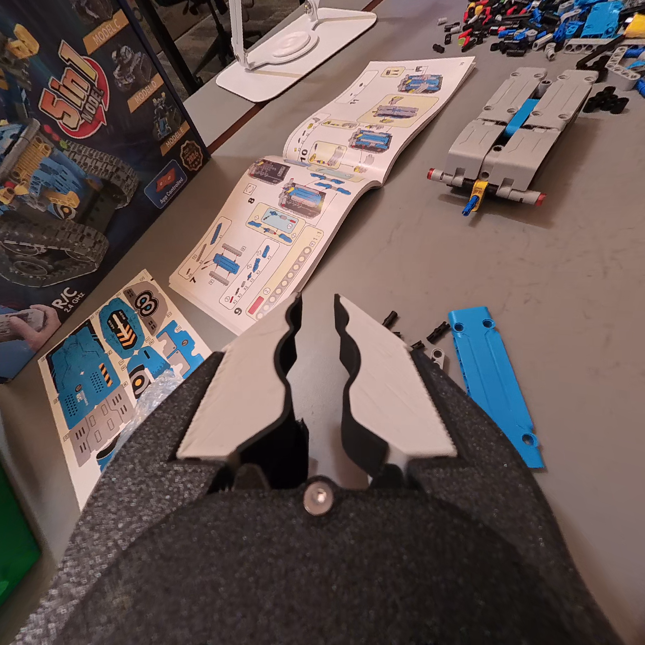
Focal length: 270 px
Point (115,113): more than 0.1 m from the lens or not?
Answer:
yes
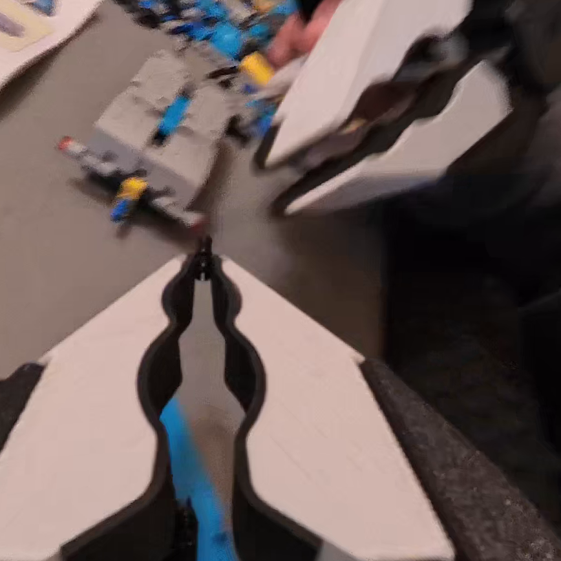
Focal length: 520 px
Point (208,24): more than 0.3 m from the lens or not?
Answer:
yes
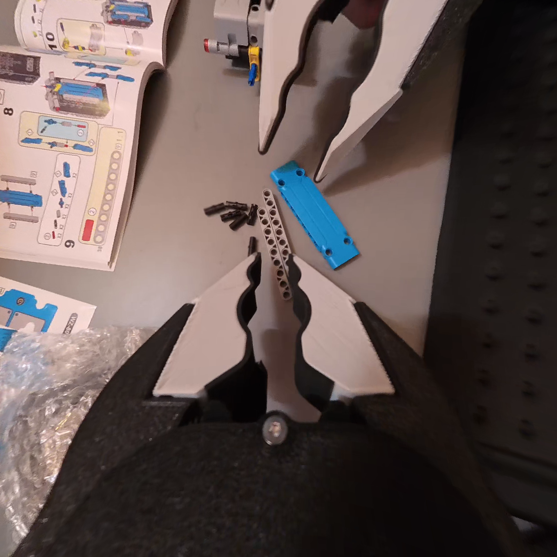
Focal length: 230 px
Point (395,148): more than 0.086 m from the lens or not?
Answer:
yes
